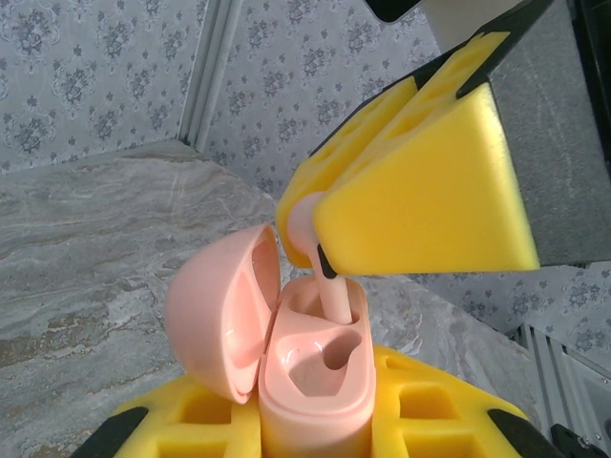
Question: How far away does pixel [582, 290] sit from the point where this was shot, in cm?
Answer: 60.5 centimetres

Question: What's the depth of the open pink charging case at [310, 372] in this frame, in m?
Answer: 0.071 metres

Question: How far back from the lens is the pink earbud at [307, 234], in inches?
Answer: 3.1 inches

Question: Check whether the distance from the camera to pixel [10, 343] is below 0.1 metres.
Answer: no

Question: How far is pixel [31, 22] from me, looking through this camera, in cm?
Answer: 42.1 centimetres

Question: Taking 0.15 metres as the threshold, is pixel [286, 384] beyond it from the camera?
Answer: no

